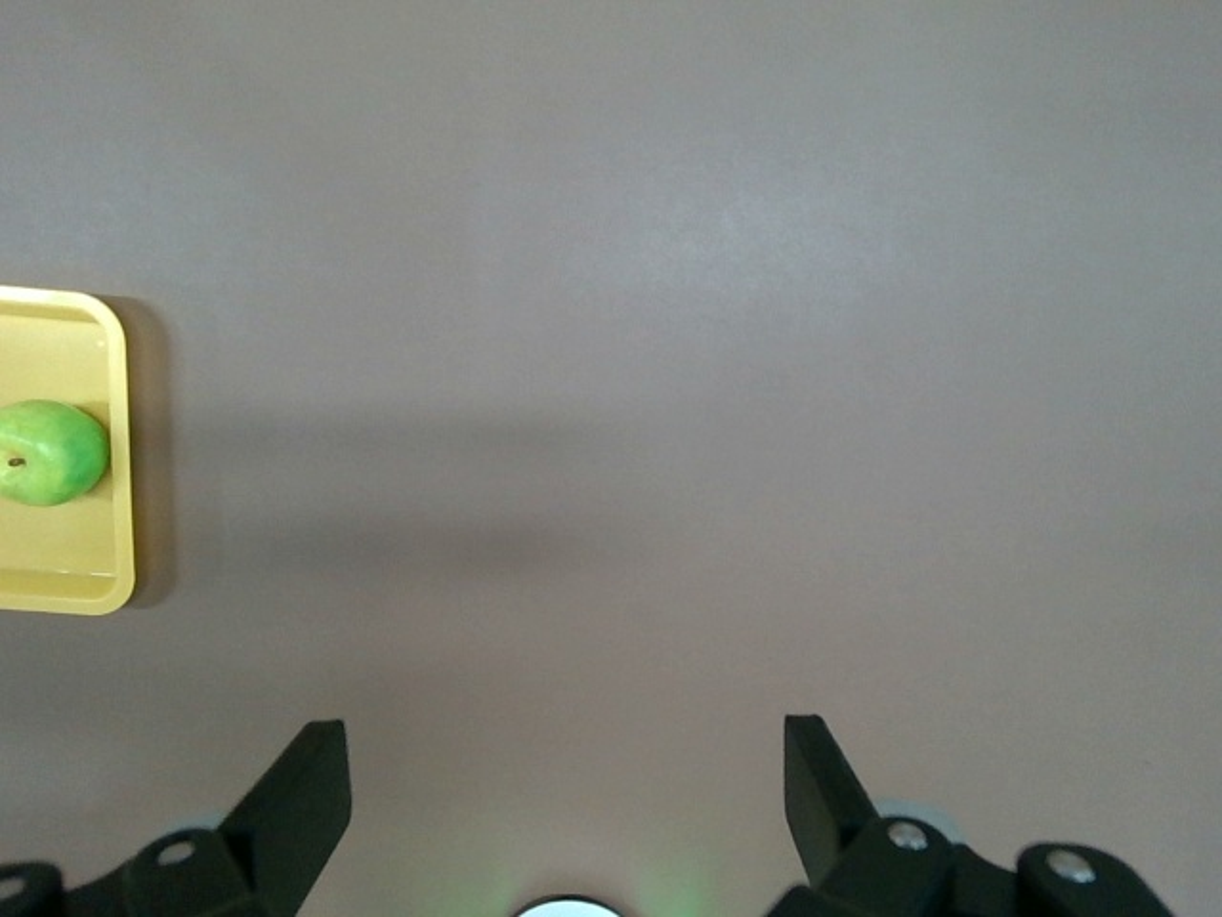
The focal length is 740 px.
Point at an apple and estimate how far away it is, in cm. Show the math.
Pixel: (52, 447)
Opposite edges: (54, 402), (54, 505)
Span in the image = 505 - 402 = 103 px
True span ≈ 7.9 cm
Depth = focal length · true span / span in the image = 740 · 7.9 / 103 = 56.8 cm
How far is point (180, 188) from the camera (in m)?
0.57
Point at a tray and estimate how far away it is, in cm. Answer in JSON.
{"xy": [65, 554], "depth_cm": 62.5}
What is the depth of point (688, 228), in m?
0.58
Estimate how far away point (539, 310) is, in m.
0.59
